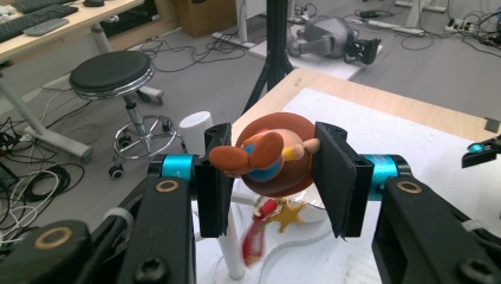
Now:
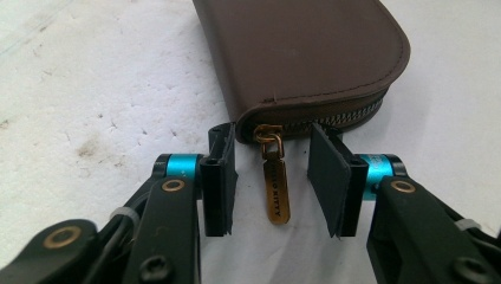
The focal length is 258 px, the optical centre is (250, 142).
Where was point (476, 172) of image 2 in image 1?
out of view
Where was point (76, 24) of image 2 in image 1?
out of view
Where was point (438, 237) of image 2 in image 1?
on the gripper
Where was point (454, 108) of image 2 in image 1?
out of view
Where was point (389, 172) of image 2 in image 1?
on the gripper
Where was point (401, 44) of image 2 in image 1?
out of view
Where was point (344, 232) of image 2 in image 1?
on the gripper
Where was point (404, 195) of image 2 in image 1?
on the gripper
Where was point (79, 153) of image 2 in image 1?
out of view
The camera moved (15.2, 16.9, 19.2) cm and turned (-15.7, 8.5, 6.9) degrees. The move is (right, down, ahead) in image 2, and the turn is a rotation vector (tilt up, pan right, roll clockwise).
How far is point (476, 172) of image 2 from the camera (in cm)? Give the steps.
Same point in image 1: out of view, so can't triangulate
Depth by eye: about 11.1 cm
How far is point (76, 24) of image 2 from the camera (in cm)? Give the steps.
Same point in image 1: out of view, so can't triangulate
Depth by eye: about 15.8 cm
